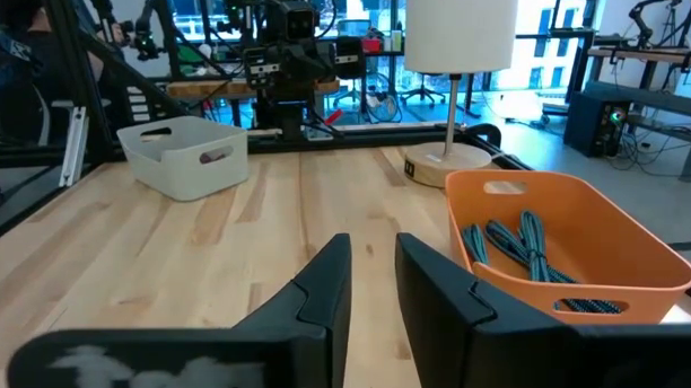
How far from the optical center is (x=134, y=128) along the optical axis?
24.25 inches

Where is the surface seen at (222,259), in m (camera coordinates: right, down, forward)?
(-0.133, 0.072, 0.400)

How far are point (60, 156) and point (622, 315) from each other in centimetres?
86.7

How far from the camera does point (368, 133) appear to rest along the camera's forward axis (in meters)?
0.80

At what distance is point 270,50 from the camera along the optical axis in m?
0.52

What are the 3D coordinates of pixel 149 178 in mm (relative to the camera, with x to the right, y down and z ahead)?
(-302, -24, 564)

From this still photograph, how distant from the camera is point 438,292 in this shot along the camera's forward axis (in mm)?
75

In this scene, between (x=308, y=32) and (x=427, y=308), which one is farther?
(x=308, y=32)

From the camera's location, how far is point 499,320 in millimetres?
61

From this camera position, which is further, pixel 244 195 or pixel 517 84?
pixel 517 84

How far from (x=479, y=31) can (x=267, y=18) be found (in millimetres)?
308

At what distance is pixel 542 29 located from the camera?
4.06 m

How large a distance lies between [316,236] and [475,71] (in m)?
0.30

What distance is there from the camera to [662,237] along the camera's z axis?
2.02 m

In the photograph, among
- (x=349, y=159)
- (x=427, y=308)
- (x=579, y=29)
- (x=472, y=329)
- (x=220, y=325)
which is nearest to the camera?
(x=472, y=329)

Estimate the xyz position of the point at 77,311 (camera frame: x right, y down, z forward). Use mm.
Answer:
(-242, 106, 329)

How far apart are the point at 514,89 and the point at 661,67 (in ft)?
4.73

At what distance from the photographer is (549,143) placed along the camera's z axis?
3587mm

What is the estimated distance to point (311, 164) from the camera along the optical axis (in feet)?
2.22

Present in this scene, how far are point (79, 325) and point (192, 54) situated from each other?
83.63 inches

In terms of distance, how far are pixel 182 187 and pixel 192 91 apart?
1.30 metres

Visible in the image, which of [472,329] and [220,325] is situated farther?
[220,325]

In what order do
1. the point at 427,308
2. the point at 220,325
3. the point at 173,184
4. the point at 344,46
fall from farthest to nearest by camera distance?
the point at 344,46, the point at 173,184, the point at 220,325, the point at 427,308
